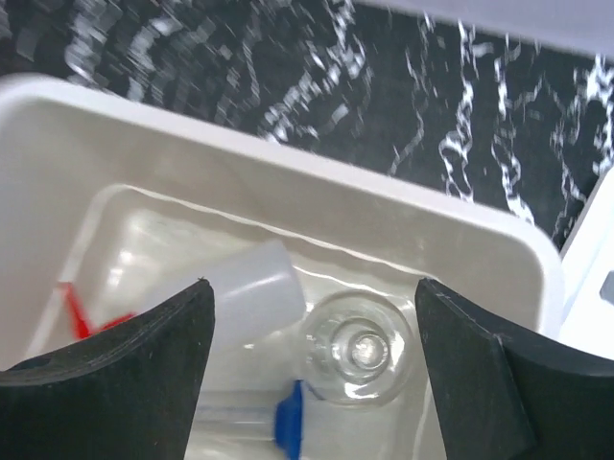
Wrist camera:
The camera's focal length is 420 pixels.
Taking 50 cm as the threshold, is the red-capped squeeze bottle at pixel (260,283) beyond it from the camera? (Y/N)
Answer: N.
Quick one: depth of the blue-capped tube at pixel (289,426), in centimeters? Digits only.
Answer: 27.3
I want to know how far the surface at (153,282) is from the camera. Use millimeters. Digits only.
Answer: 323
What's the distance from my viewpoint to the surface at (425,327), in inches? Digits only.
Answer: 5.2
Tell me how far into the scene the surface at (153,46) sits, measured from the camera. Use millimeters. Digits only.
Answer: 377
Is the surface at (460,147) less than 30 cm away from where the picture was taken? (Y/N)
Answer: N.
